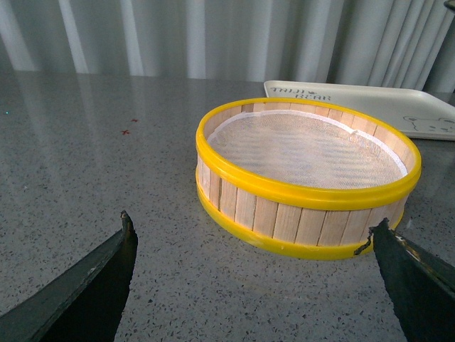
How far forward of the tool tip is the basket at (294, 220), along the tool axis? Tell me briefly.
Answer:
Estimated 9.3 cm.
Where is the basket left-right relative to the gripper fingers, and how far? Tell me briefly.
Answer:
Roughly 4.3 cm right.
